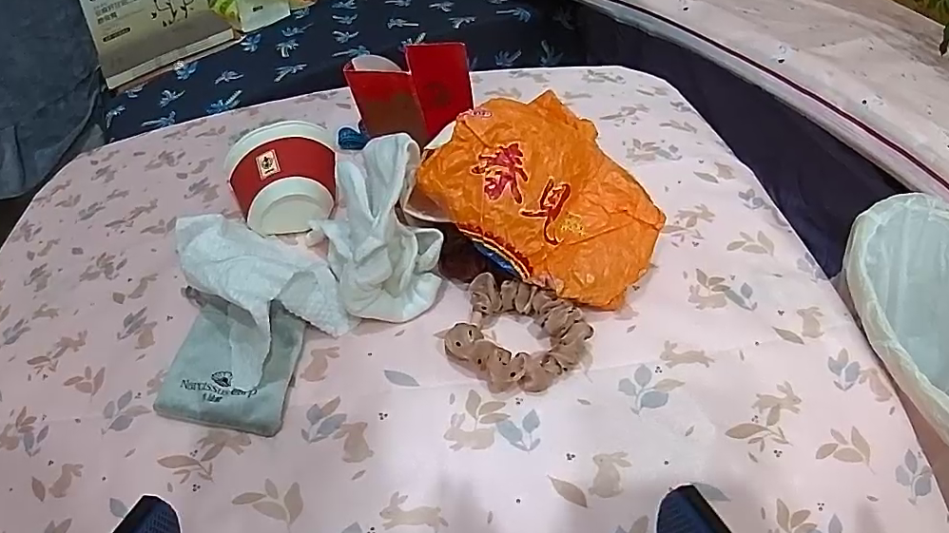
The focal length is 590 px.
How long does the orange wrapper measure from end to end? Use a full sentence.
Taking its longest dimension, the orange wrapper measures about 13.2 cm.
